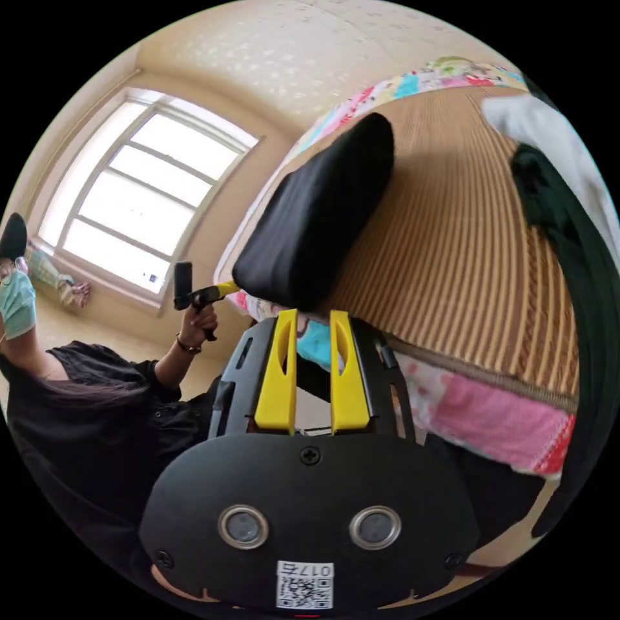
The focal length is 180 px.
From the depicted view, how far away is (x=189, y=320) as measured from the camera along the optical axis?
360 mm

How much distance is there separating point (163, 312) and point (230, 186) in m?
1.04

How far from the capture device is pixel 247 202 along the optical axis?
3.838 ft

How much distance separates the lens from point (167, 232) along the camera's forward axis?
101.7cm

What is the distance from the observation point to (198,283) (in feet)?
3.78

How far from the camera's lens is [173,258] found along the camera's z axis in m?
1.01

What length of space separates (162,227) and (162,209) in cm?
14.6

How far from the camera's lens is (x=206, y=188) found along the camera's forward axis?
109.5 cm

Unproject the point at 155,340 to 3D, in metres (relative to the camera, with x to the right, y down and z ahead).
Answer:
(-1.103, 0.155, 1.022)

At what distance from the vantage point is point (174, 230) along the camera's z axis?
1.04 m

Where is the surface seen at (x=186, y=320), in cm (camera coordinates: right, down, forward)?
(-27.9, 0.5, 36.0)

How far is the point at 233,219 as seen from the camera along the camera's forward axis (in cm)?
116.1

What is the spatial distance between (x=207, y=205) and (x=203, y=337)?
118.7 cm

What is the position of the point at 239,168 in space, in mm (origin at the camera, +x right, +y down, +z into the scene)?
(-533, -1155, 1052)

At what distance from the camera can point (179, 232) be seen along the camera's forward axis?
1067mm
